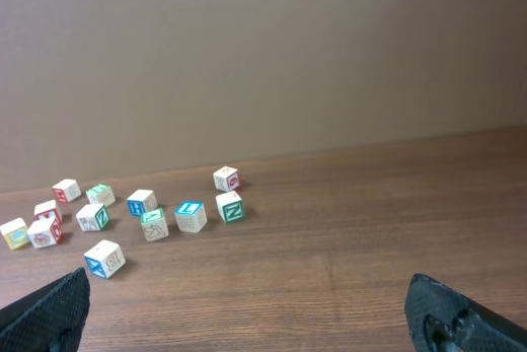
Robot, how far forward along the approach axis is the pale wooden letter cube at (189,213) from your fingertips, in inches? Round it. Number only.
12

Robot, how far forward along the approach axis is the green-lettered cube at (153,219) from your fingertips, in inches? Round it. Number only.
12

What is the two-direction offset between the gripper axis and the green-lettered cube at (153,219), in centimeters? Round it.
left: 13, down: 17

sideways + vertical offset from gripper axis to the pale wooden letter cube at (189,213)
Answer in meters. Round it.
left: 0.08, down: 0.16

